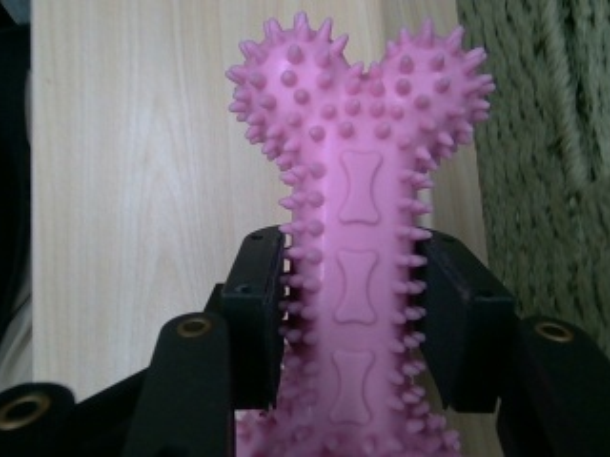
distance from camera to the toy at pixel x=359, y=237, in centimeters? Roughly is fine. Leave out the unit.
8

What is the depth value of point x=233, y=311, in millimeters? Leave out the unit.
69

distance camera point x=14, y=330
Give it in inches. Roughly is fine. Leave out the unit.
11

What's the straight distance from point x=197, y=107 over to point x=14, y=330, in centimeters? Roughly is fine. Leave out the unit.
21

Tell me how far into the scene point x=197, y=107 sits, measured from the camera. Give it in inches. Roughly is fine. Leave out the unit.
9

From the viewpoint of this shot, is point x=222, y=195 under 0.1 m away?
no

